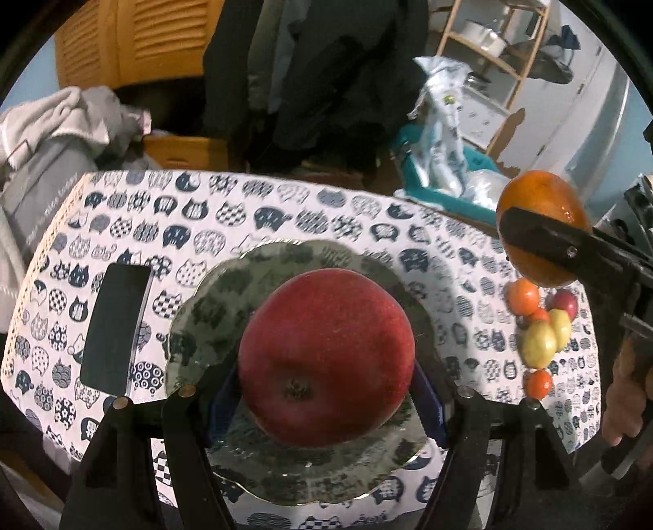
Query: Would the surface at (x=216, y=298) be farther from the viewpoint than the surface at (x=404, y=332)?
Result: Yes
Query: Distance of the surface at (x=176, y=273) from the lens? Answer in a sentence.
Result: From the viewpoint of this photo, the surface at (x=176, y=273) is 26.1 centimetres away.
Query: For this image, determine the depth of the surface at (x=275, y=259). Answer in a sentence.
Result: The distance between the camera and the surface at (x=275, y=259) comes out to 29.1 centimetres.
